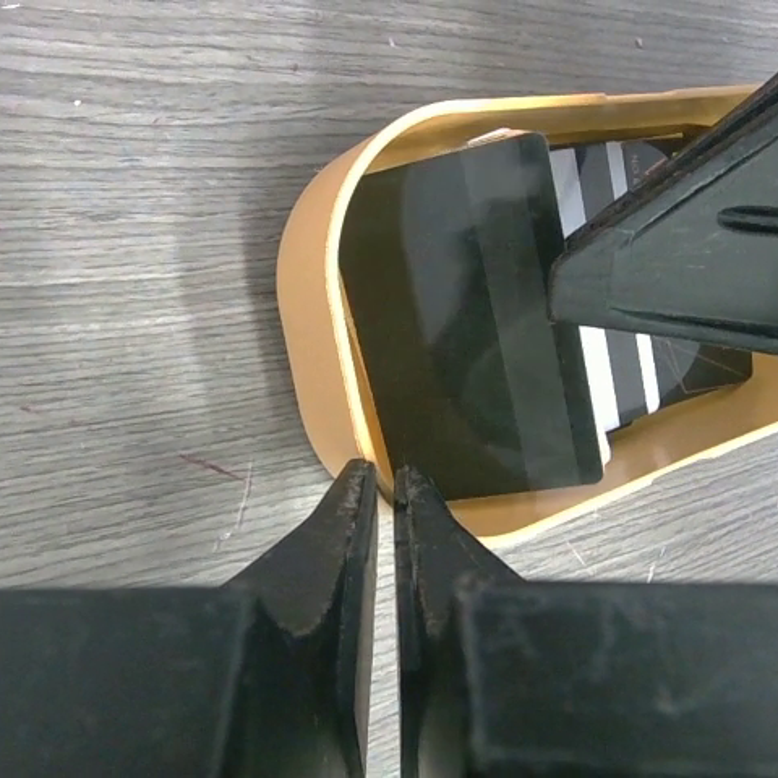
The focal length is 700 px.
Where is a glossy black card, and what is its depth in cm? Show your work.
Location: (453, 242)
Opposite edges: (434, 158), (494, 493)
Size in pixels = √((494 - 434)² + (493 - 158)²) = 340 px
Physical size ≈ 7.5 cm
Distance from the camera = focal length × physical size / size in pixels = 700 × 7.5 / 340 = 15.4 cm
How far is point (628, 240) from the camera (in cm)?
13.3
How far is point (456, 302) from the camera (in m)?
0.155
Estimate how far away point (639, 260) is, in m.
0.134
